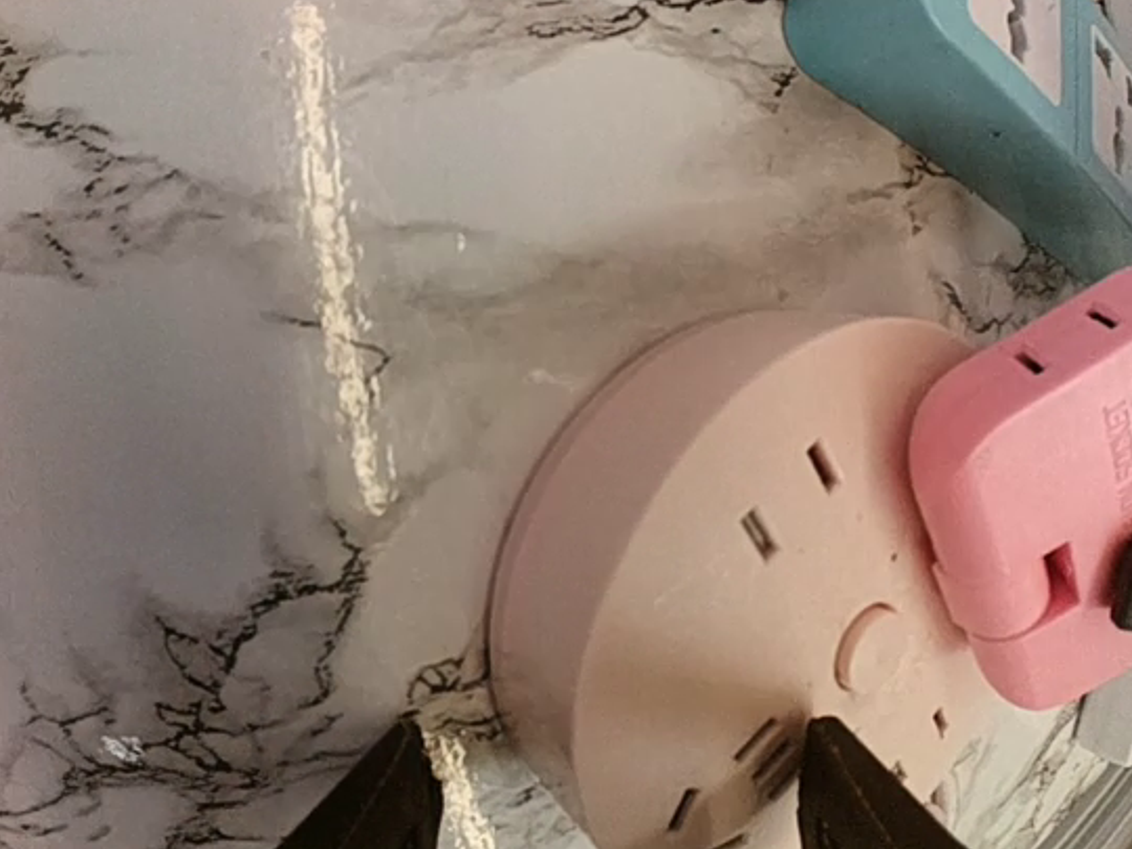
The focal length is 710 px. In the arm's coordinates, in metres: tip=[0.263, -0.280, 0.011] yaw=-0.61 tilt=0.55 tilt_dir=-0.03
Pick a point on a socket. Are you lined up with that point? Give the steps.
Socket: at (713, 585)
Going straight down, the gripper lands at: (615, 757)
Gap right in the image ≈ 0.008 m
Gap up in the image ≈ 0.031 m
Image right, in the arm's axes = (cos(yaw), sin(yaw)) = (cos(-0.61), sin(-0.61)) = (0.820, -0.573)
Image up, in the arm's axes = (-sin(yaw), cos(yaw)) = (0.573, 0.820)
Move = gap right × image right + gap up × image up = 0.008 × (0.820, -0.573) + 0.031 × (0.573, 0.820) = (0.024, 0.021) m
Target = tip + move = (0.263, -0.280) + (0.024, 0.021) = (0.287, -0.259) m
Distance to move = √(0.024² + 0.021²) = 0.032 m
Lined up (within 0.02 m)? 0.032 ≥ 0.02, so no
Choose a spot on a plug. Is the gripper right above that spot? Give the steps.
Plug: at (1082, 426)
Going straight down, the gripper lands at: (615, 757)
Gap right in the image ≈ 0.050 m
Gap up in the image ≈ 0.049 m
Image right, in the arm's axes = (cos(yaw), sin(yaw)) = (cos(-0.61), sin(-0.61)) = (0.820, -0.573)
Image up, in the arm's axes = (-sin(yaw), cos(yaw)) = (0.573, 0.820)
Move = gap right × image right + gap up × image up = 0.050 × (0.820, -0.573) + 0.049 × (0.573, 0.820) = (0.069, 0.012) m
Target = tip + move = (0.263, -0.280) + (0.069, 0.012) = (0.332, -0.268) m
Distance to move = √(0.069² + 0.012²) = 0.070 m
Lined up (within 0.02 m)? 0.070 ≥ 0.02, so no
